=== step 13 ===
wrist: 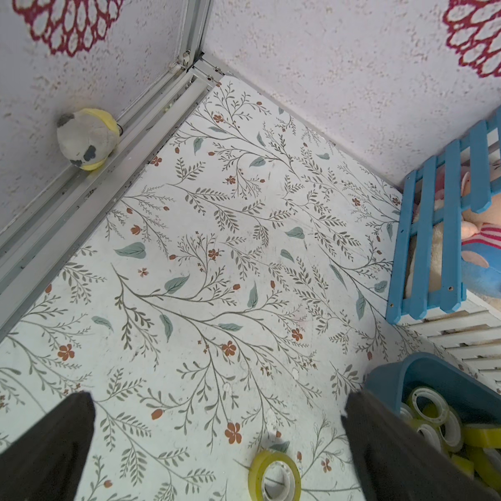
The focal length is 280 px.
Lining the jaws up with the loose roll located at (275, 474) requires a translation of 49 millimetres right and 224 millimetres down.
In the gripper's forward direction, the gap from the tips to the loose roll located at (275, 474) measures 90 millimetres.
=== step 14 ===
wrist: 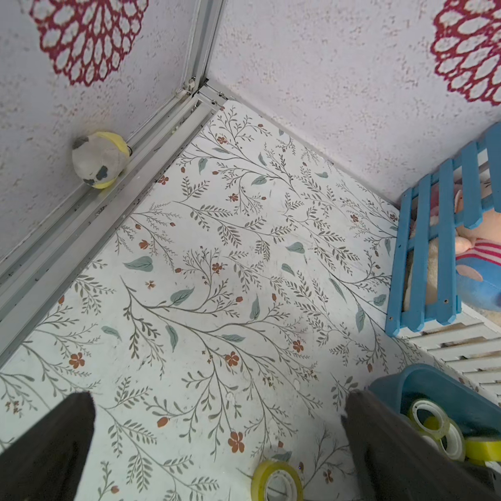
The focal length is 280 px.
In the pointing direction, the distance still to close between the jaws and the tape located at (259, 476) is 87 millimetres.
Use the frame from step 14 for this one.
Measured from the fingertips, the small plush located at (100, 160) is 332 millimetres away.
